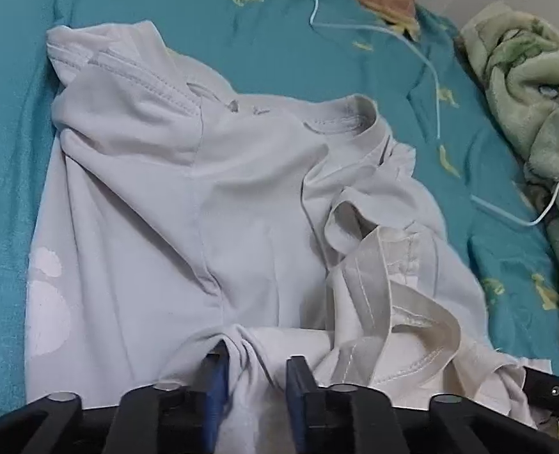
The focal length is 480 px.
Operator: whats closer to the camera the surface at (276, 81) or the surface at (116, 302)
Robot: The surface at (116, 302).
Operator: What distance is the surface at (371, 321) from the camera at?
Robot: ~7.3 in.
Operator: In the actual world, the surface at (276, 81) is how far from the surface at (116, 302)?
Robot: ~11.0 in.
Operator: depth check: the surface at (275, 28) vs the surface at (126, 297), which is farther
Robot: The surface at (275, 28).
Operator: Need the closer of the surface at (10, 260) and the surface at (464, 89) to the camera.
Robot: The surface at (10, 260).
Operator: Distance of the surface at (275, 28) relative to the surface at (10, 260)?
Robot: ~15.3 in.
